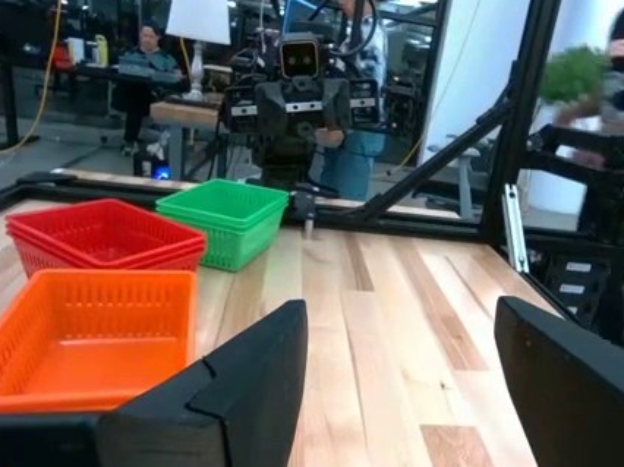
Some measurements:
What is the projected distance from the fingertips to the orange basket @ x=82, y=337 along the approach direction? Round it. -> About 23 cm.
Seen from my wrist camera, is the orange basket @ x=82, y=337 above or below my line, and how far? Round it. -> 15 cm down.
How far do the fingertips need to slide left or right to match up with the orange basket @ x=82, y=337? Round it. -> 23 cm to the left.
